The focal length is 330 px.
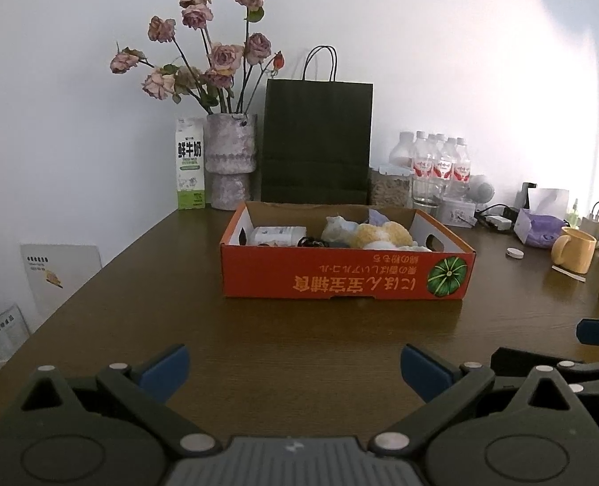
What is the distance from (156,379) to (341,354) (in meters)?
0.238

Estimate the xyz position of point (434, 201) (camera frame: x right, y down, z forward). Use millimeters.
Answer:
(343, -108, 790)

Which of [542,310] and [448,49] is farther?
[448,49]

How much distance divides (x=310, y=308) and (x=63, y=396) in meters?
0.341

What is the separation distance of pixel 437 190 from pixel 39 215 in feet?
4.323

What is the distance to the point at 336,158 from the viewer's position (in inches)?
30.07

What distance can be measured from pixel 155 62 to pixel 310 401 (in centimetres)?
94.0

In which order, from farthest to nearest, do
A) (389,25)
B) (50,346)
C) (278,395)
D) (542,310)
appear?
(389,25)
(542,310)
(50,346)
(278,395)

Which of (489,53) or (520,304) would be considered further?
(489,53)

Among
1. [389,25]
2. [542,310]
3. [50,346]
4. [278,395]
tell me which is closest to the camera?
[278,395]

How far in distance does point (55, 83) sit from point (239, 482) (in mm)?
1234

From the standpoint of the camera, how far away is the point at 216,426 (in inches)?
8.68

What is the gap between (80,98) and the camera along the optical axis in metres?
0.808

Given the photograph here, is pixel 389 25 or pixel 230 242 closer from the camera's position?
pixel 230 242

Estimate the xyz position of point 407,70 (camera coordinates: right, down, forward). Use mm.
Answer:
(294, -475, 786)

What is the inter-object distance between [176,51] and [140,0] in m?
0.241

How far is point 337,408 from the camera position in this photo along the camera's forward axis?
246 mm

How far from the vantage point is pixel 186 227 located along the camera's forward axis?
2.234 feet

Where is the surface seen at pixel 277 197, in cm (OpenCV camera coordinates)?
(-5.3, -11.1, 80.0)

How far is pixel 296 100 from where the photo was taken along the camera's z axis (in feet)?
2.403

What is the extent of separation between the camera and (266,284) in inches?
15.71

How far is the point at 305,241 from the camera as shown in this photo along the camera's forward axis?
485 millimetres

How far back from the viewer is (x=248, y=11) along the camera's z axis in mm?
549
